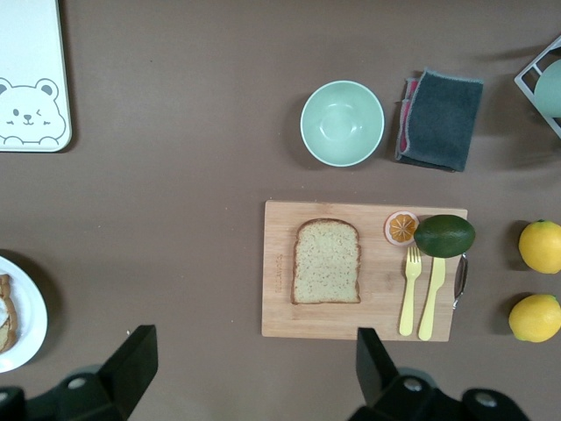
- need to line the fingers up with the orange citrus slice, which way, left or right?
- Right.
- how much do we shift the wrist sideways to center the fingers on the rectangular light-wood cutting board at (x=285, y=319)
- 19 mm to the right.
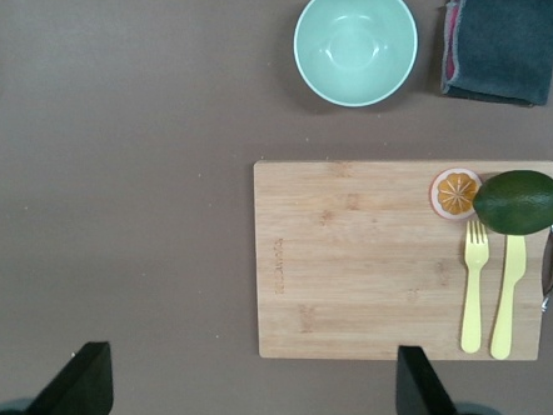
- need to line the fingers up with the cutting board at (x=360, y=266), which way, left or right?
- Right.
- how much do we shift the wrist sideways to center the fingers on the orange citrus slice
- 192 mm to the right.
